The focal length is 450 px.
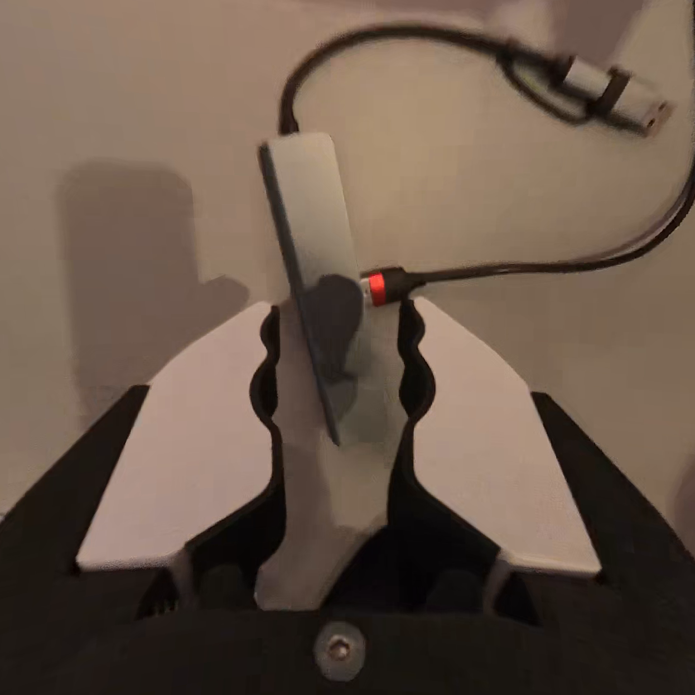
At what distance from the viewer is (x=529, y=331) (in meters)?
0.220

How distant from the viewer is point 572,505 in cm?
7.1

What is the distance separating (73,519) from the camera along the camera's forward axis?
0.067 metres

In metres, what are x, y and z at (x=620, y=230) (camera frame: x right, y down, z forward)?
(0.127, -0.055, 0.208)

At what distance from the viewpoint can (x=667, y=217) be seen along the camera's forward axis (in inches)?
8.26

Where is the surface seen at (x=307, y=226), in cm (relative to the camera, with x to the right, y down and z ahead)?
(-1.6, -4.8, 17.6)

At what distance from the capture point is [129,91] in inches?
6.29

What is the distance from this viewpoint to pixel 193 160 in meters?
0.171

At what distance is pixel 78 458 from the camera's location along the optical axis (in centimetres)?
7.7

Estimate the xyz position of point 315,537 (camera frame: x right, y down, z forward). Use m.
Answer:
(-0.017, 0.102, 0.246)

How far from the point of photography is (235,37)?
15.9 cm

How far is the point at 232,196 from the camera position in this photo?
178 millimetres
